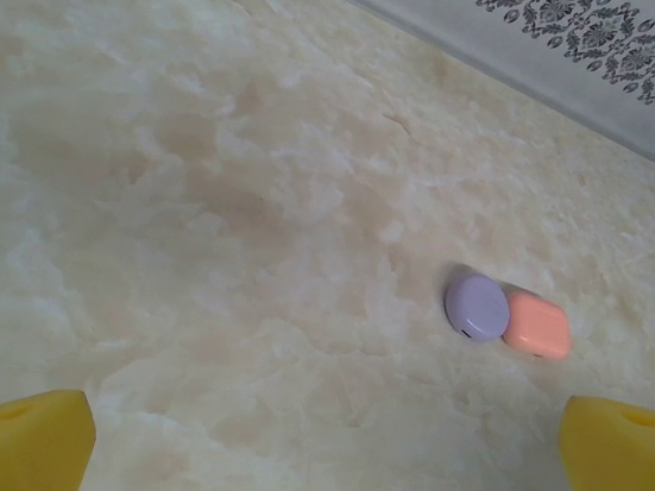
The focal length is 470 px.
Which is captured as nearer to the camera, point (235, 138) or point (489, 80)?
point (235, 138)

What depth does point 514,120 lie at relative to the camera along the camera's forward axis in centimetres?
46.9

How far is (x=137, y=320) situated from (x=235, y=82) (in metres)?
0.180

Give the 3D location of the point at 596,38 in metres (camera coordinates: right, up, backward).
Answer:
(0.273, 0.210, -0.474)

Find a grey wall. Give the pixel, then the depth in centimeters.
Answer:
[521,55], 49.9 centimeters

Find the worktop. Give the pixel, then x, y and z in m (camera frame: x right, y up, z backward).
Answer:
(188,194), at (-0.084, 0.031, -0.281)

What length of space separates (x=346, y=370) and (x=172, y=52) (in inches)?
9.38

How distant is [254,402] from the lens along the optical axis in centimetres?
25.2

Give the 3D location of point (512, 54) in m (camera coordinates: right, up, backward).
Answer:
(0.198, 0.204, -0.498)

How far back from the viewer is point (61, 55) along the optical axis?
0.908 ft

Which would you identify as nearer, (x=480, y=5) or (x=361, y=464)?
(x=361, y=464)

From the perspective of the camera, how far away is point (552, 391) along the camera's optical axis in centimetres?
35.3

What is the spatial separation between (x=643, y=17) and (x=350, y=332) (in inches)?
16.93

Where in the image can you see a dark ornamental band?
[570, 16]

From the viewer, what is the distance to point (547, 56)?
1.633ft

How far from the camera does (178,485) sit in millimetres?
221

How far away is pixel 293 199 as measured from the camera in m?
0.313

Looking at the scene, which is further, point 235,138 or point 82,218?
point 235,138

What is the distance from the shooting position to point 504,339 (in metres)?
0.344

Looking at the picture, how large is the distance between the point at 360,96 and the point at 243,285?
19.5 cm
